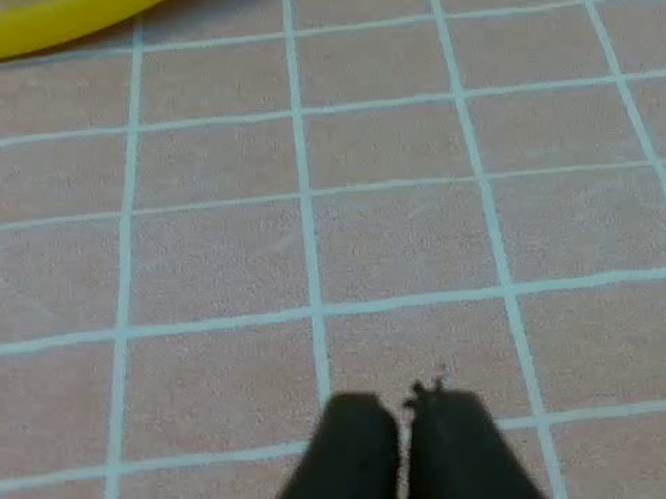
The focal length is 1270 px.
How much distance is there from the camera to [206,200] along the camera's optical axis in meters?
0.342

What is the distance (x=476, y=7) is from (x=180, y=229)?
0.417ft

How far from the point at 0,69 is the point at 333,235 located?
12.8cm

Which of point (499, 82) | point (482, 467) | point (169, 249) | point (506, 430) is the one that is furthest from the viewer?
point (499, 82)

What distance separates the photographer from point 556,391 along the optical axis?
0.951 feet

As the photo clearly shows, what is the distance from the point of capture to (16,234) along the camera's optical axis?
33.8cm

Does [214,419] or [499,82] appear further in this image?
[499,82]

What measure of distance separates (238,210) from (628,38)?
134mm

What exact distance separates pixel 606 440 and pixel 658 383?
0.82 inches

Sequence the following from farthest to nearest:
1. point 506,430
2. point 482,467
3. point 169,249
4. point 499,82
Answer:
point 499,82
point 169,249
point 506,430
point 482,467

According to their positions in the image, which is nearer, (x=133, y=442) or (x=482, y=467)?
(x=482, y=467)

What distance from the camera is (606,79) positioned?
36.8 centimetres

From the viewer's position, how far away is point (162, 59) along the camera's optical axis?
0.388 meters

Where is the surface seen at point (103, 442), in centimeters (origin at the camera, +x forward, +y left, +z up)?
(28.9, 5.1, -4.3)

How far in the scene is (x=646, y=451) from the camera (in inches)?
10.92

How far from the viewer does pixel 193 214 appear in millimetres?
338

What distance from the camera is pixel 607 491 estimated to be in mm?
271

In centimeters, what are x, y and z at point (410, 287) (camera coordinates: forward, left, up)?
(31.6, -1.9, -0.9)

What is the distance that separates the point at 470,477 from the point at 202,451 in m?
0.195

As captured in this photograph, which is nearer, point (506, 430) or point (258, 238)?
point (506, 430)

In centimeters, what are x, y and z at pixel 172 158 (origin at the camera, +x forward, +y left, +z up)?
(35.5, 4.5, 2.6)

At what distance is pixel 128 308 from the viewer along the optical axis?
12.46 inches
